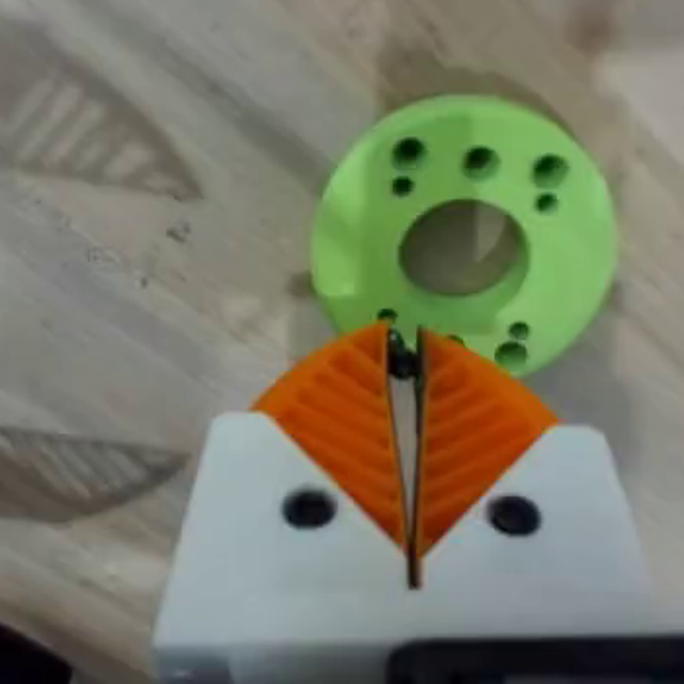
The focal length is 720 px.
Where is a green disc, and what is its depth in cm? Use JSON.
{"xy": [466, 147], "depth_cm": 19.2}
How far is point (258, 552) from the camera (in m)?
0.12
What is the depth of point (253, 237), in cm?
22.5
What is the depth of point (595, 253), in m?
0.20
